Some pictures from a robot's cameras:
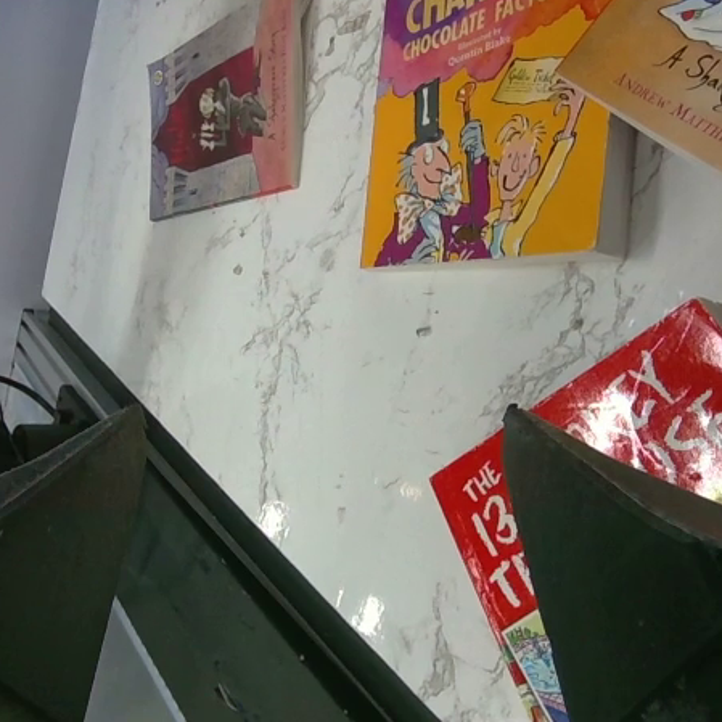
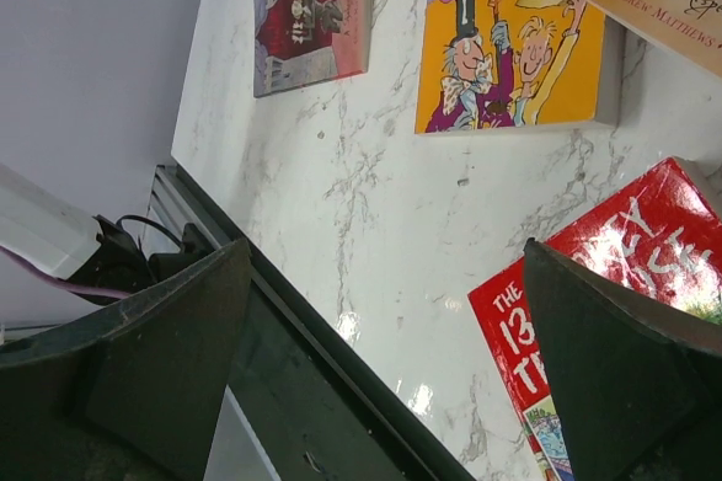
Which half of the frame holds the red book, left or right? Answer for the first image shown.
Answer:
right
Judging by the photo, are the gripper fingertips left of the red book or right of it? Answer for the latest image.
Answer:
left
